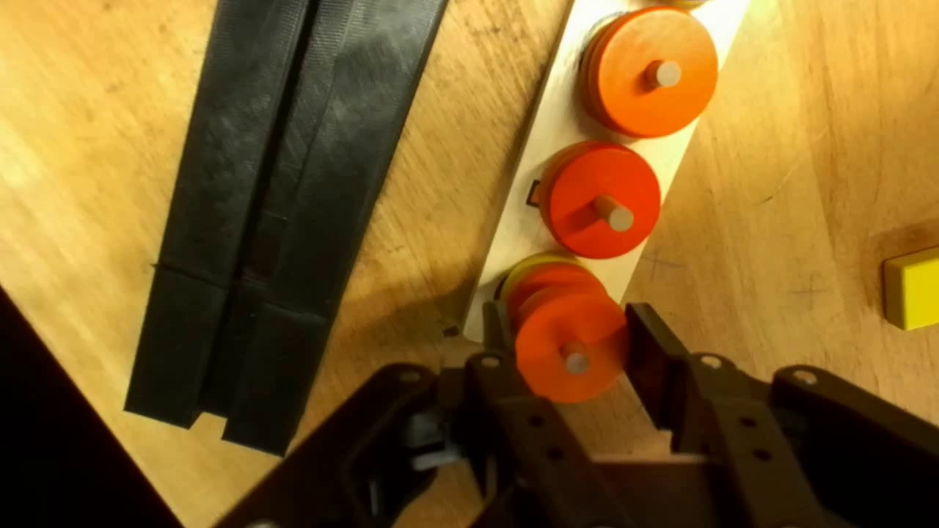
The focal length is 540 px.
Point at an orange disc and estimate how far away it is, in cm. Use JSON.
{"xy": [650, 57], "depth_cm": 16.0}
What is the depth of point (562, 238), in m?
0.179
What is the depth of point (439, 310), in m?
0.210
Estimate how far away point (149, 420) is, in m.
0.220
